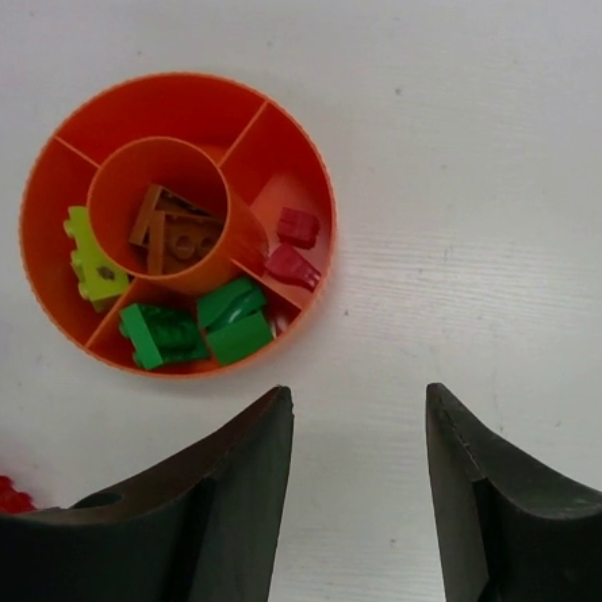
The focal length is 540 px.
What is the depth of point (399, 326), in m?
0.35
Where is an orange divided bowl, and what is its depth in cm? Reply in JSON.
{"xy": [204, 154], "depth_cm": 22.8}
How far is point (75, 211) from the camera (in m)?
0.25
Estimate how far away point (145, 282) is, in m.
0.25
